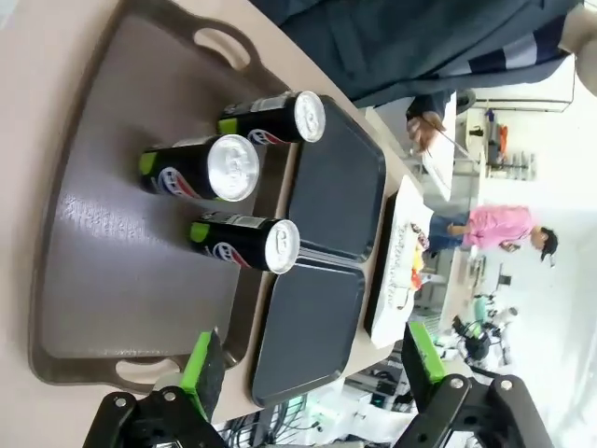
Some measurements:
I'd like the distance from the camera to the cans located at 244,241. 31.2cm
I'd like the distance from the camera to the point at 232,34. 34.3cm
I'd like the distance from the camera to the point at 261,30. 42.1cm
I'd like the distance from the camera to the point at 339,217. 65.4cm
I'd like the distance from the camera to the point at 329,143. 59.8cm
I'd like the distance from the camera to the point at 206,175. 23.9cm
